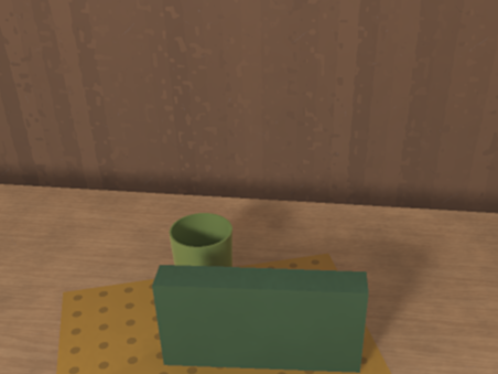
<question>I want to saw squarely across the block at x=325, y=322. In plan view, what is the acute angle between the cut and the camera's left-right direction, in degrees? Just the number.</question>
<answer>84</answer>
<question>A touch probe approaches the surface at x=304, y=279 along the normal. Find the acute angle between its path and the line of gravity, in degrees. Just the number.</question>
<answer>0</answer>
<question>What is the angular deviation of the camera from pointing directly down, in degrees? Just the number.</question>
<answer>60</answer>
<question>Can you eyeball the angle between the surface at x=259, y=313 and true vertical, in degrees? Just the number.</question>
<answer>0</answer>
